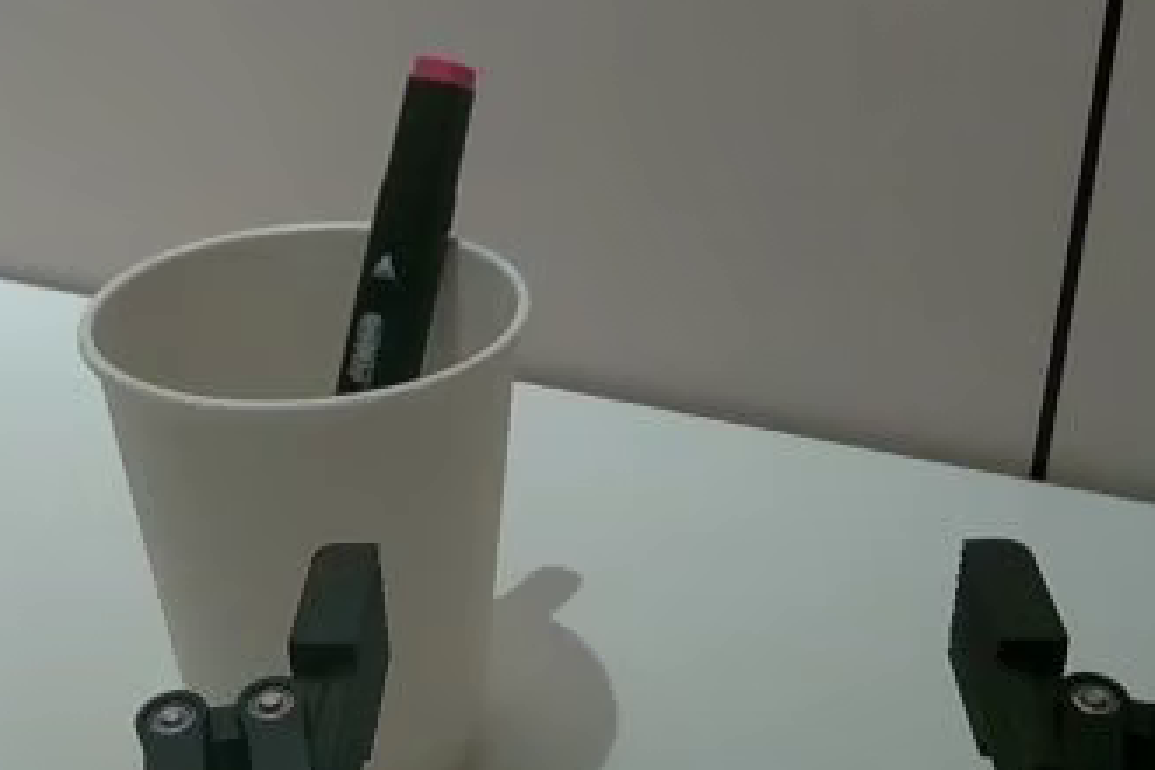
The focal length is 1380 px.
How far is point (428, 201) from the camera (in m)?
0.295
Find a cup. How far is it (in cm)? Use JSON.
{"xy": [215, 341], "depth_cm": 30.5}
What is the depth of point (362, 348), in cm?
29.4
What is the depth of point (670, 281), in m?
0.461
